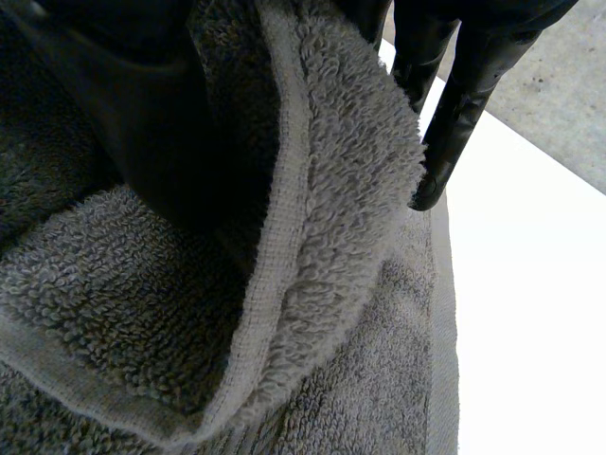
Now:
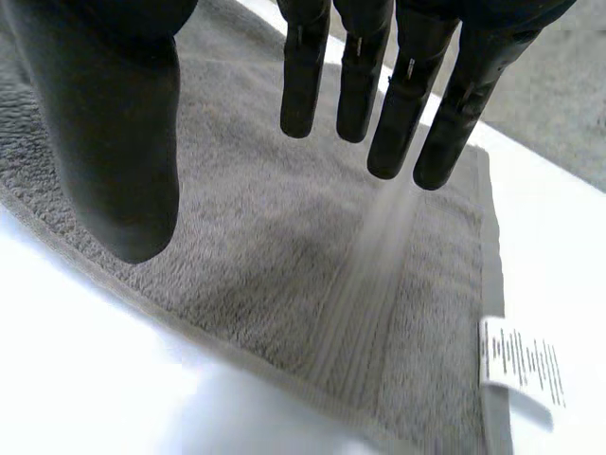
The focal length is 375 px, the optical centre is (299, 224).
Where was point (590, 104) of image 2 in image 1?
[528, 62]
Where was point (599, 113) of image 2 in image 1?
[535, 70]
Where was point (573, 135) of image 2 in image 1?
[512, 90]
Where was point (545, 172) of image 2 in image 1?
[486, 122]
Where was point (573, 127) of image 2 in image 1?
[513, 83]
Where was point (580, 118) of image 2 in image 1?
[519, 75]
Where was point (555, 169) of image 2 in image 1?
[494, 121]
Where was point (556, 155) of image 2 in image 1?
[497, 110]
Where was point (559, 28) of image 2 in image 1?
out of view
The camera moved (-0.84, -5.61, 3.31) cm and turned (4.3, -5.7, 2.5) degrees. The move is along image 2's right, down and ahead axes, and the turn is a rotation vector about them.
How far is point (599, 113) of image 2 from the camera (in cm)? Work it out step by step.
Match in image 1: (535, 70)
Lens distortion: small
Corrected for the turn = (535, 70) rotated by (-4.3, 5.7, -2.5) degrees = (576, 81)
Disparity in y = 81 − 113 = -32 px
Pixels from centre = 81 − 224 = -143 px
Depth = (focal length × move down − pixels from centre × move ahead) ÷ disparity = (375 × (-5.61) − (-143) × 3.31) ÷ (-32) = (-2103.75 − (-473.33)) ÷ (-32) = -1630.42 ÷ (-32) = 51.0 cm
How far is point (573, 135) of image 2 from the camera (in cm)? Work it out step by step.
Match in image 1: (512, 90)
Lens distortion: small
Corrected for the turn = (512, 90) rotated by (-4.3, 5.7, -2.5) degrees = (552, 103)
Disparity in y = 103 − 135 = -32 px
Pixels from centre = 103 − 224 = -121 px
Depth = (focal length × move down − pixels from centre × move ahead) ÷ disparity = (375 × (-5.61) − (-121) × 3.31) ÷ (-32) = (-2103.75 − (-400.51)) ÷ (-32) = -1703.24 ÷ (-32) = 53.2 cm
